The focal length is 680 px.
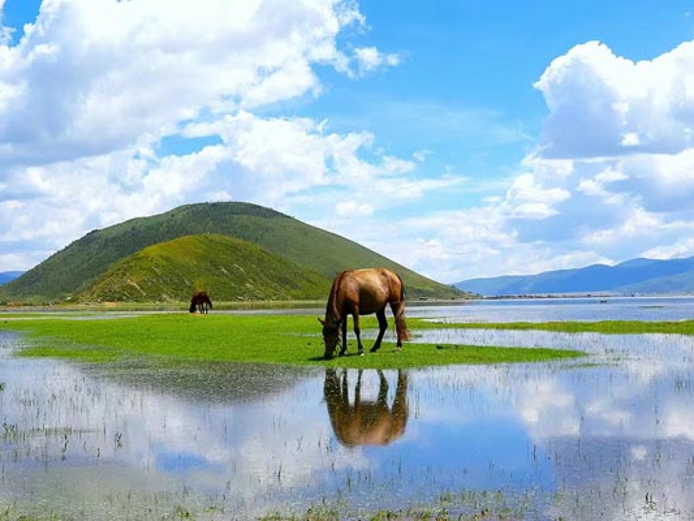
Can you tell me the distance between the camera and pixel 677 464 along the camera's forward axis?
566 inches

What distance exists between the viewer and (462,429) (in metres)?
18.1

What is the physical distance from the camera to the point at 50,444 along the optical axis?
54.4 feet

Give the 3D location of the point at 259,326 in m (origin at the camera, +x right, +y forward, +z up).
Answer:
(-7.40, 57.34, -5.59)

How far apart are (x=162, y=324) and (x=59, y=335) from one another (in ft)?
28.3

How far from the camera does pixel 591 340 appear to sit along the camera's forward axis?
148 feet

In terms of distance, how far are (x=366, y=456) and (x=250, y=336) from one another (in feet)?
106

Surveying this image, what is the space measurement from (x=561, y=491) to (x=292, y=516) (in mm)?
5061

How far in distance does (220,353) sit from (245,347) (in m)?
3.35

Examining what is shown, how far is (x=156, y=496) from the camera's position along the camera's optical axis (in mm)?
12271

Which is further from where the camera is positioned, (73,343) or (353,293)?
(73,343)

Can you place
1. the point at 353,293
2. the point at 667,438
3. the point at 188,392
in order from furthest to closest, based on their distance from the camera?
1. the point at 353,293
2. the point at 188,392
3. the point at 667,438

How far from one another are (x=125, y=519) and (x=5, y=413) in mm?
11672

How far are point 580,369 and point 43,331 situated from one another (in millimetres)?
47728

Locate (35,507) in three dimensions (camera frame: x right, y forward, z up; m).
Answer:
(-5.44, 11.72, -4.31)

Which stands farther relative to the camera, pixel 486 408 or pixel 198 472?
pixel 486 408

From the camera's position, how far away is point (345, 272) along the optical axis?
112 feet

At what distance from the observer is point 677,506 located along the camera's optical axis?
38.3 feet

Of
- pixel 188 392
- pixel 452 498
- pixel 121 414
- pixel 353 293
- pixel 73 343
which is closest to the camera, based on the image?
pixel 452 498

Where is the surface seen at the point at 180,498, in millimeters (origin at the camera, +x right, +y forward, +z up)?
(-3012, 12180, -4296)

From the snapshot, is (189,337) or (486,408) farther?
(189,337)

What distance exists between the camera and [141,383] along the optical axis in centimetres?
2569

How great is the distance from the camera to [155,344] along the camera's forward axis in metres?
42.6
